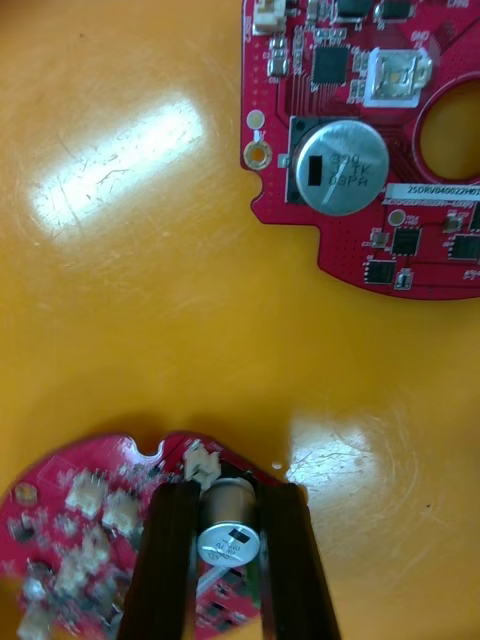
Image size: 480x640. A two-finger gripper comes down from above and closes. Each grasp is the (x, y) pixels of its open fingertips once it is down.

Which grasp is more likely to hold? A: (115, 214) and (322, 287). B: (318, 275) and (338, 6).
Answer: B

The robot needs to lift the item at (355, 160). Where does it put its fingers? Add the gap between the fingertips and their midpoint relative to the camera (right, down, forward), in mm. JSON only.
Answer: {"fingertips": [[269, 232], [408, 72]], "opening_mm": 39, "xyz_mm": [21, -30, 79]}

